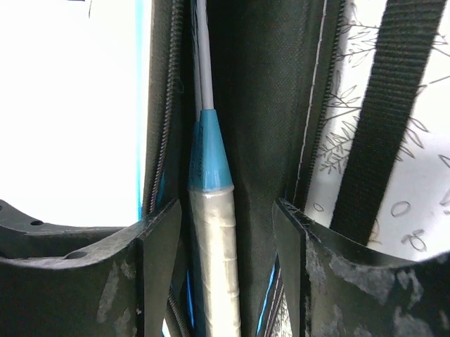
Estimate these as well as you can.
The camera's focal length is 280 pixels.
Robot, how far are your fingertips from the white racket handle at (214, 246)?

About 22 mm.

